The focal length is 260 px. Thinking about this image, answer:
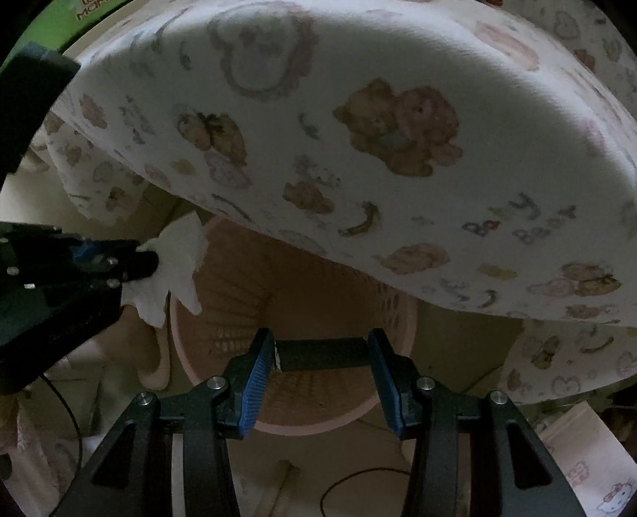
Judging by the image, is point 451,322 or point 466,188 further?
point 451,322

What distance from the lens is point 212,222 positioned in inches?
9.92

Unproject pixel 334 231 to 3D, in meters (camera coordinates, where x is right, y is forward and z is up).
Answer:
(0.008, 0.124, 0.014)

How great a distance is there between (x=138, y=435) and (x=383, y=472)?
488 millimetres

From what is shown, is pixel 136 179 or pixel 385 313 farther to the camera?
pixel 136 179

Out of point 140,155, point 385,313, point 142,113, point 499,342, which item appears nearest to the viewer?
point 142,113

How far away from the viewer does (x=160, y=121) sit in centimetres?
8.6

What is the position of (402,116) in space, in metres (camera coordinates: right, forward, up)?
(0.020, 0.052, 0.034)

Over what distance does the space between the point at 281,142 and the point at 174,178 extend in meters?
0.097

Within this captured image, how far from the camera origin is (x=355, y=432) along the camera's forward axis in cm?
37.1

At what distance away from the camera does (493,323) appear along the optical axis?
40.4 cm

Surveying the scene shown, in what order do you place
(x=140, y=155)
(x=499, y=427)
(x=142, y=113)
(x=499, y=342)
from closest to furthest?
(x=499, y=427) < (x=142, y=113) < (x=140, y=155) < (x=499, y=342)

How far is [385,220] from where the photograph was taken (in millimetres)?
97

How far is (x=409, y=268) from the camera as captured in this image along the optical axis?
0.127 metres

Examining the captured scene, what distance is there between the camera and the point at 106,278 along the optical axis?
0.313ft

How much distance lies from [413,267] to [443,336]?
36.2cm

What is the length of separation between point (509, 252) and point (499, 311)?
0.272ft

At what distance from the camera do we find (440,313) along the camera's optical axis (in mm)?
419

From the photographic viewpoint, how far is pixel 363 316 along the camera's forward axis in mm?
368

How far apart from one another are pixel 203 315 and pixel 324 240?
20.3cm

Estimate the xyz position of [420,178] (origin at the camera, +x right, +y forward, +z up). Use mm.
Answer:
(30, 68, 24)

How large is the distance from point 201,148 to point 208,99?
0.110 feet

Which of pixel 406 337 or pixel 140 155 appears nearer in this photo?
pixel 140 155
